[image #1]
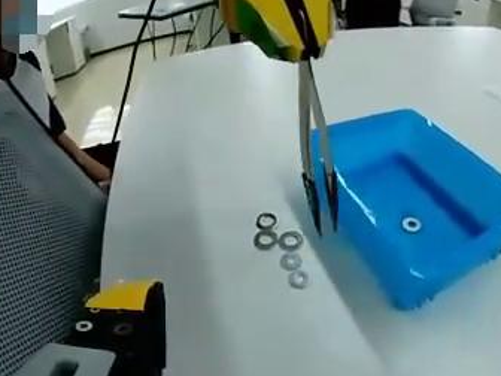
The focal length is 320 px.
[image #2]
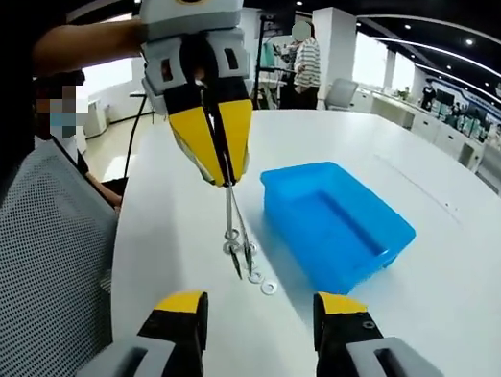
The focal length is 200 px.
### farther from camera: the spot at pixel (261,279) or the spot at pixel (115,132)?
the spot at pixel (115,132)

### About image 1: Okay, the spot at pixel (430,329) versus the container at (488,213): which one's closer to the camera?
the spot at pixel (430,329)

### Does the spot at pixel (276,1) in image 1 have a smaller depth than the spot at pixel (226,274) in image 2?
yes

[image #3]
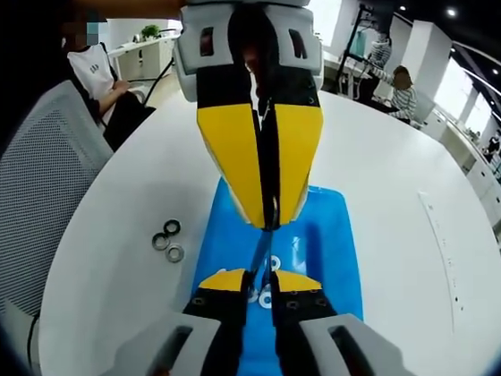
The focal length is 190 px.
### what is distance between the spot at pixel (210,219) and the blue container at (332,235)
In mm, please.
116 millimetres

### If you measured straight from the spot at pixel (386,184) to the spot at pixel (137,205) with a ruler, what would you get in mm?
391 millimetres

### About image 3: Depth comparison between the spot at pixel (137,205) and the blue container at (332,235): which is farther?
the spot at pixel (137,205)

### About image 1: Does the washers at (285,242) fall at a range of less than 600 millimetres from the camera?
yes

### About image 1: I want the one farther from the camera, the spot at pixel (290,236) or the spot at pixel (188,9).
the spot at pixel (188,9)

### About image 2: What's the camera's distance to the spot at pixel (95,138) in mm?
2977 millimetres

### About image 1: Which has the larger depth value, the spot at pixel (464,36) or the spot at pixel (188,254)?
the spot at pixel (464,36)

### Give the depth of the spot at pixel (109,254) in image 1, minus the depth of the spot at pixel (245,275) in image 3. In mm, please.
160 millimetres

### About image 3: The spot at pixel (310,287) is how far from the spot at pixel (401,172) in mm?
388 millimetres

